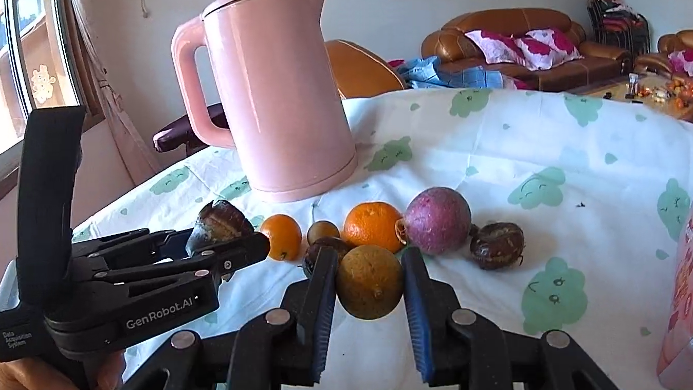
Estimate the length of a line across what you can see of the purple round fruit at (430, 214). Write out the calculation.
Real size ≈ 4.7 cm
Edges: (412, 199), (465, 241)
Apparent size = √((465 − 412)² + (241 − 199)²) = 68 px
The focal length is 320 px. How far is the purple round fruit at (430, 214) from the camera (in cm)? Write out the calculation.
Depth = focal length × real size / apparent size = 320 × 4.7 / 68 = 22.1 cm
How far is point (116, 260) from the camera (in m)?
0.144
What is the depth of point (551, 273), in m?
0.181
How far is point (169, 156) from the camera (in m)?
2.047
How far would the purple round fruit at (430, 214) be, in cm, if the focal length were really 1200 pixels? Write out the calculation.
Depth = focal length × real size / apparent size = 1200 × 4.7 / 68 = 82.9 cm
